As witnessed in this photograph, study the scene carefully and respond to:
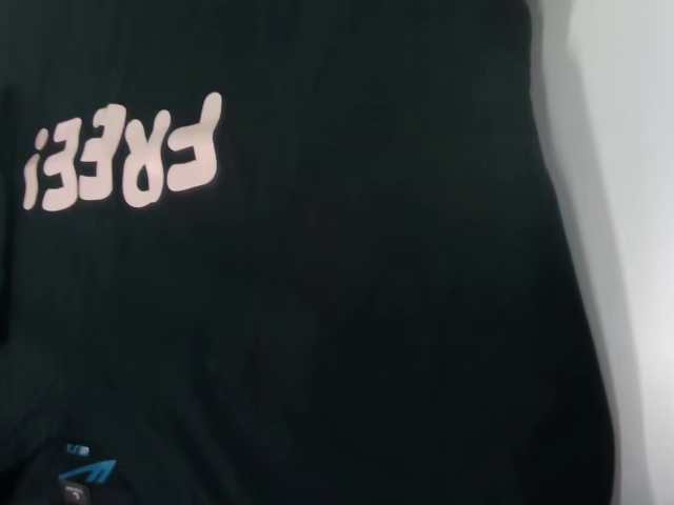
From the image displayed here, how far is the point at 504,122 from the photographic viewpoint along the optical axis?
0.705ft

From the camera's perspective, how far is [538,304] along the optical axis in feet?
0.656

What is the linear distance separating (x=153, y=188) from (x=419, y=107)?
15.1 centimetres

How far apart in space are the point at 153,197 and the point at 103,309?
0.064 metres

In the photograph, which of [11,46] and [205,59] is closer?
[205,59]

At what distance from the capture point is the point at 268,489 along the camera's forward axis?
24.9cm

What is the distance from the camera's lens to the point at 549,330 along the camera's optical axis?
0.197 m

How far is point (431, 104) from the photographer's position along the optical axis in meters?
0.233

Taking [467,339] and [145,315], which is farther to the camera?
[145,315]

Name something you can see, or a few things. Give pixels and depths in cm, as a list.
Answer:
- shirt (369,317): 23.4 cm

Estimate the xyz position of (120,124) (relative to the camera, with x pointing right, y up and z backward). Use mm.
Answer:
(-119, 70, -345)

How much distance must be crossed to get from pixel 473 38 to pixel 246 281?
5.21 inches

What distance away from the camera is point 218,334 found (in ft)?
0.913

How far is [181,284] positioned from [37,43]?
0.734 feet

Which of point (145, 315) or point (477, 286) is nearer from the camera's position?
point (477, 286)

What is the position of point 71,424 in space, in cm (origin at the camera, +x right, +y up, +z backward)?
(-13.9, -8.7, -32.9)

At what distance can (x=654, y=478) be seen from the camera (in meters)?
0.176

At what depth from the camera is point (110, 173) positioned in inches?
13.53
